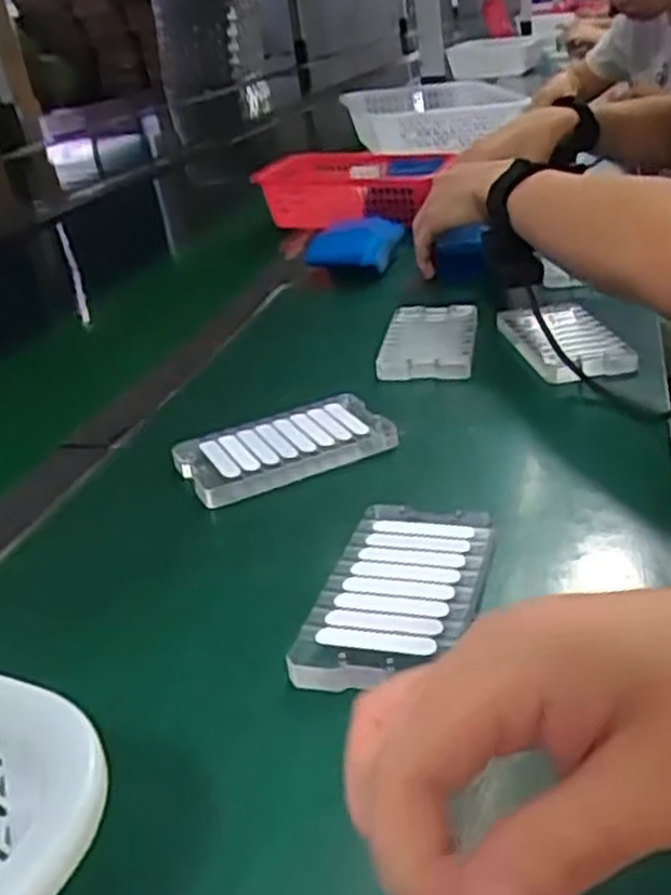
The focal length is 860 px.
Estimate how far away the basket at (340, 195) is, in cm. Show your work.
Edge pixels: (253, 175), (446, 167)
Physical size ≈ 23.9 cm
Apparent size = √((446 − 253)² + (175 − 167)²) = 193 px
Distance = focal length × physical size ÷ apparent size = 860 × 23.9 ÷ 193 = 106.5 cm
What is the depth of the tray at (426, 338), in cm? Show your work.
Edge pixels: (381, 344), (475, 344)
Physical size ≈ 7.2 cm
Apparent size = 475 − 381 = 94 px
Distance = focal length × physical size ÷ apparent size = 860 × 7.2 ÷ 94 = 65.9 cm
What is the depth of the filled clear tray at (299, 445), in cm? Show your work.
Edge pixels: (185, 479), (387, 418)
Physical size ≈ 12.9 cm
Apparent size = √((387 − 185)² + (479 − 418)²) = 211 px
Distance = focal length × physical size ÷ apparent size = 860 × 12.9 ÷ 211 = 52.6 cm
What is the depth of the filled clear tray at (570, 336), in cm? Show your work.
Edge pixels: (497, 315), (637, 370)
Physical size ≈ 11.4 cm
Apparent size = √((637 − 497)² + (370 − 315)²) = 150 px
Distance = focal length × physical size ÷ apparent size = 860 × 11.4 ÷ 150 = 65.4 cm
